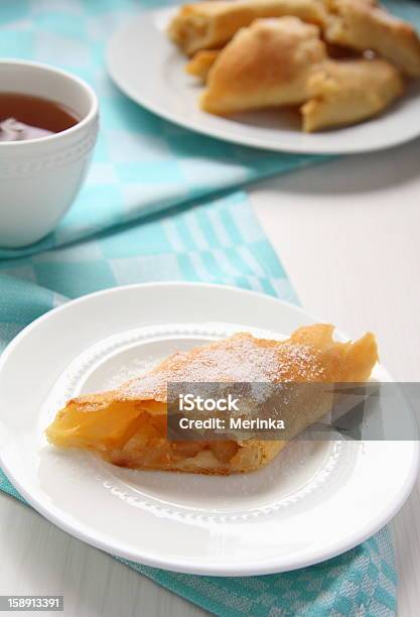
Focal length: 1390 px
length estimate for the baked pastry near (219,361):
145 mm.
